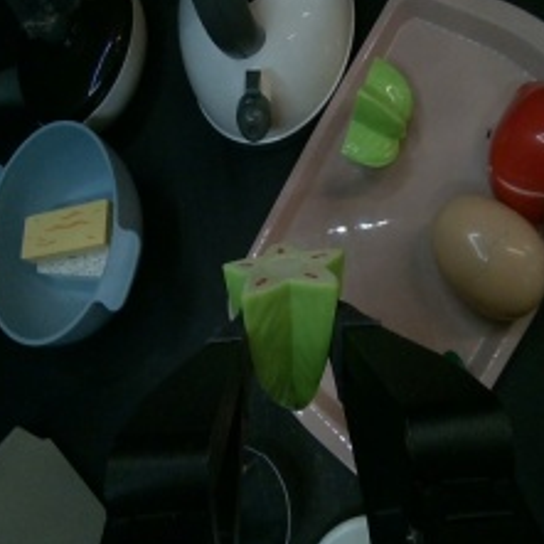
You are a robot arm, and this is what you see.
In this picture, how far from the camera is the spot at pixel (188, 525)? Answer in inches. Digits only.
3
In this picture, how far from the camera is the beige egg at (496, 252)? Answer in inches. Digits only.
8
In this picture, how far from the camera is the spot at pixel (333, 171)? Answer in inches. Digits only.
11
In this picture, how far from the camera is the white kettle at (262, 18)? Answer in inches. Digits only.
9
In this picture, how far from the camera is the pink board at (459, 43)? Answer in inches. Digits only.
10
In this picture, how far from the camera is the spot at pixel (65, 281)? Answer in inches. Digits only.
12
